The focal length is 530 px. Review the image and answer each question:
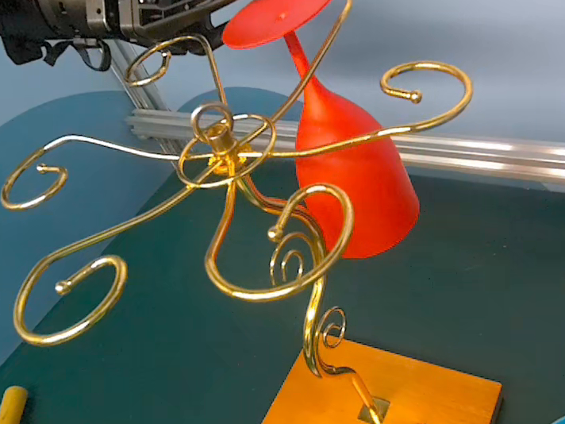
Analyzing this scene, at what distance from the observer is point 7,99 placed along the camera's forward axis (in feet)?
2.793

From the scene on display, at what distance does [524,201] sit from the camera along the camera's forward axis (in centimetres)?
62.0

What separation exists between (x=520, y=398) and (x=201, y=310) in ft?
1.378

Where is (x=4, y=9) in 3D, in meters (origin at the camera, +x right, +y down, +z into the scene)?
(-0.189, -0.127, 0.425)

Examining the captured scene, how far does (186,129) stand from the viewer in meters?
0.923

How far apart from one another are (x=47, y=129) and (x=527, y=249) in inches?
28.41

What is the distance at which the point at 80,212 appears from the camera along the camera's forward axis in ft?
3.093

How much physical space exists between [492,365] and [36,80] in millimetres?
750

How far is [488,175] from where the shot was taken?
1.982 feet

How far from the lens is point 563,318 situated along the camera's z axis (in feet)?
1.621

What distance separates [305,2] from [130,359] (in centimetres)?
51.3

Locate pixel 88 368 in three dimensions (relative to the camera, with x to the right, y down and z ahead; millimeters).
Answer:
(-249, 194, 729)

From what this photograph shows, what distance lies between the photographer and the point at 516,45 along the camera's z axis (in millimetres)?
549

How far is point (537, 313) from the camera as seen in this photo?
511mm

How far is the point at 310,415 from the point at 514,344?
0.216 metres

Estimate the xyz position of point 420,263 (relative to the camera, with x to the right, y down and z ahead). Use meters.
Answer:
(0.169, 0.057, 0.620)

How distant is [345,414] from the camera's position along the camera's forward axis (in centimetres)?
50.2

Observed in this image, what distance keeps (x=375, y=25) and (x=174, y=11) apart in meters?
0.329
